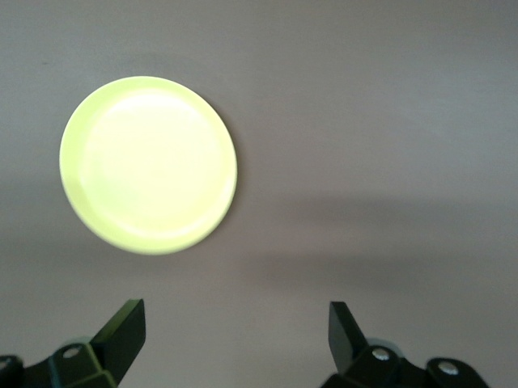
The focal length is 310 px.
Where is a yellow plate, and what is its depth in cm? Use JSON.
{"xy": [148, 166], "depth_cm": 34.1}
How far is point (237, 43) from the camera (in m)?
0.324
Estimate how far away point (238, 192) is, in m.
0.349
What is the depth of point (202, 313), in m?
0.372
